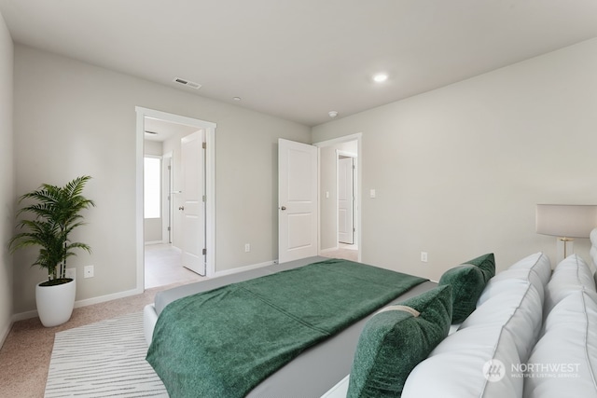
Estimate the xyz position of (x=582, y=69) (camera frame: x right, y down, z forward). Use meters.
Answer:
(2.52, -1.15, 2.28)

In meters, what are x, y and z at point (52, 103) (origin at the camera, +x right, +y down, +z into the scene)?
(-2.39, -0.93, 2.49)

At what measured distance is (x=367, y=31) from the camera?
214 centimetres

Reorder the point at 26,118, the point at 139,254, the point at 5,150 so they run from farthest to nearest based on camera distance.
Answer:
1. the point at 139,254
2. the point at 26,118
3. the point at 5,150

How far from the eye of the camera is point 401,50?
2.40m

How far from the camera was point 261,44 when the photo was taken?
2318mm

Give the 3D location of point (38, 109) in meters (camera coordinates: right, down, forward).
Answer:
(-2.46, -0.85, 2.43)

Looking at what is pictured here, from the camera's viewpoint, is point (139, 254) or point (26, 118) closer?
point (26, 118)

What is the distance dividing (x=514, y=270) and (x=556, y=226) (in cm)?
135

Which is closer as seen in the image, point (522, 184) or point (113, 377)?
point (113, 377)

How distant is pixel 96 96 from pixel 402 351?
138 inches

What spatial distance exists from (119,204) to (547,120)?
4475 millimetres

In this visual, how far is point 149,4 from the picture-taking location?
1851mm

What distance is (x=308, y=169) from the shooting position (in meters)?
4.68

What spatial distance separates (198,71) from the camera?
9.21 feet

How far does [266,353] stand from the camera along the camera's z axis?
965 millimetres

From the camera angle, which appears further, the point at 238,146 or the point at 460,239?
the point at 238,146

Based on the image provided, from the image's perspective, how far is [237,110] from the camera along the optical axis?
3.86 metres

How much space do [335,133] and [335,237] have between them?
2.26 m

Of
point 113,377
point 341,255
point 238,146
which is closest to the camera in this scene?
point 113,377

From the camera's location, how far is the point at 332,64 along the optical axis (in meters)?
2.67

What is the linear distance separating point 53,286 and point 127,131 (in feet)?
5.51

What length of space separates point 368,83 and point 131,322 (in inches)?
138
